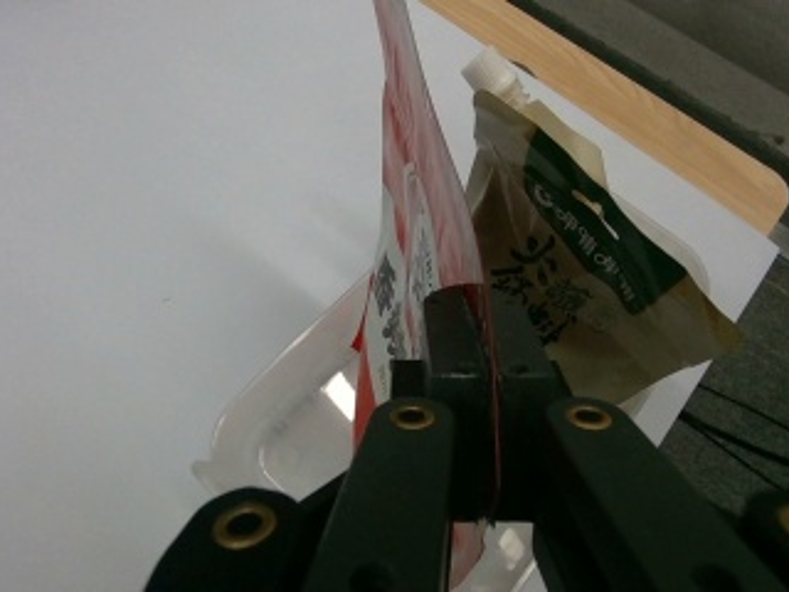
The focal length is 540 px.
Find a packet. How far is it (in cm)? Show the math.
Position in the image: (627, 321)
Edge pixels: (476, 128), (670, 371)
Span in the image = sqrt((670 - 476)^2 + (371 - 128)^2) = 311 px
Actual span ≈ 12.7 cm
Distance from the camera = focal length * actual span / span in the image = 540 * 12.7 / 311 = 22.1 cm
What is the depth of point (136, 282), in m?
0.330
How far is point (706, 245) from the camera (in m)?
0.392
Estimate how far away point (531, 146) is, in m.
0.203
